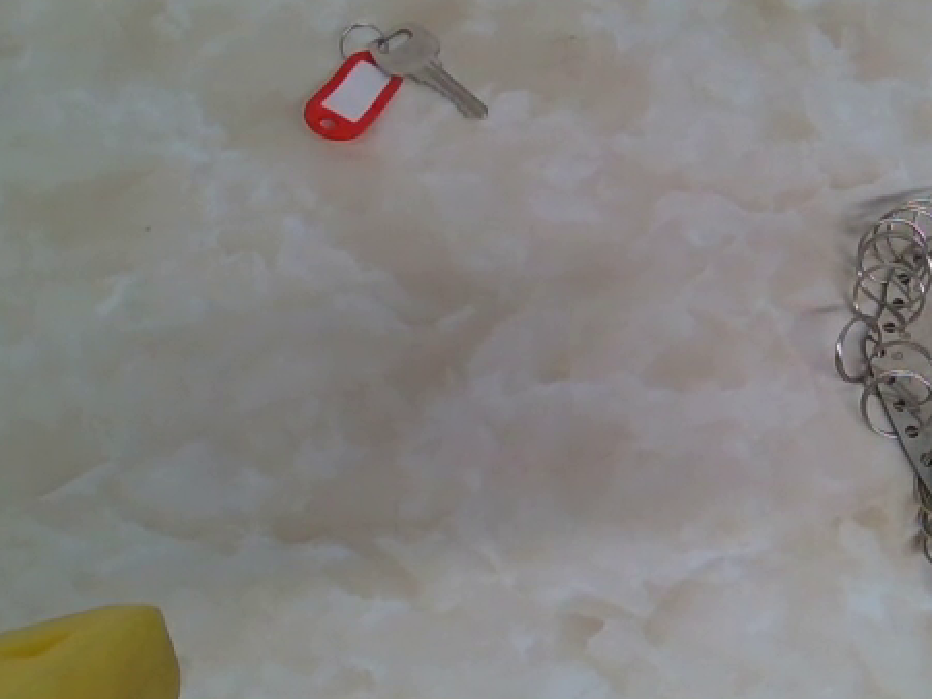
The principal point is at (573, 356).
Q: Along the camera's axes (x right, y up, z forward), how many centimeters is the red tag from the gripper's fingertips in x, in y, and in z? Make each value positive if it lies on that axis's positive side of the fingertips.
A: [-8.1, 13.0, 20.5]
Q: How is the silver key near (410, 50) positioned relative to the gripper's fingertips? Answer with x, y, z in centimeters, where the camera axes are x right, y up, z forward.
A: [-6.3, 15.1, 21.7]
